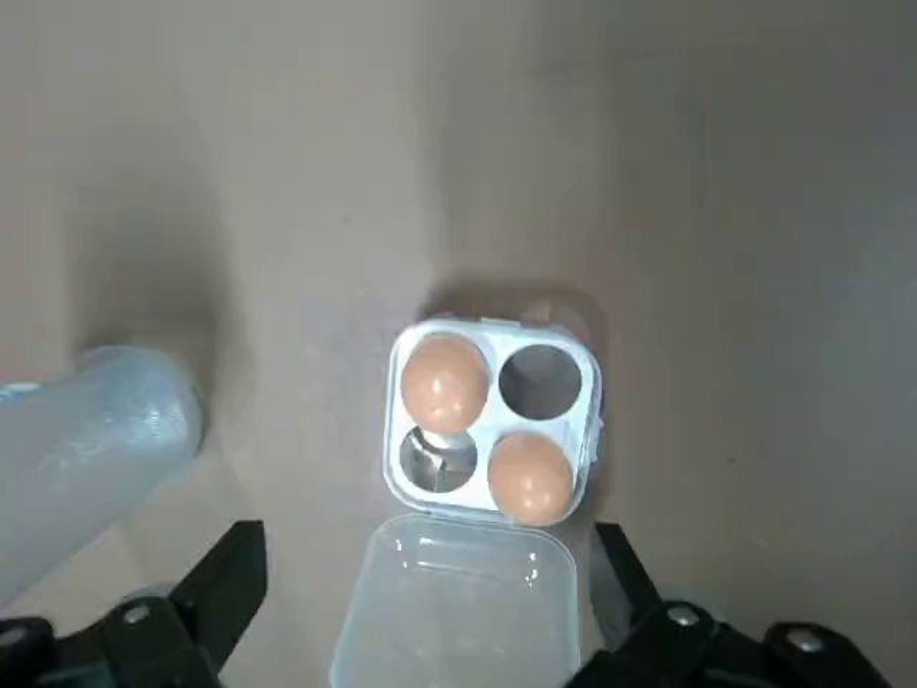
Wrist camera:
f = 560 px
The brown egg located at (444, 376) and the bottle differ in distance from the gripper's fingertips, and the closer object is the brown egg.
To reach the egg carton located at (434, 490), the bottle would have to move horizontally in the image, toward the right.
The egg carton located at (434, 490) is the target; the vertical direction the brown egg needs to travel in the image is down.
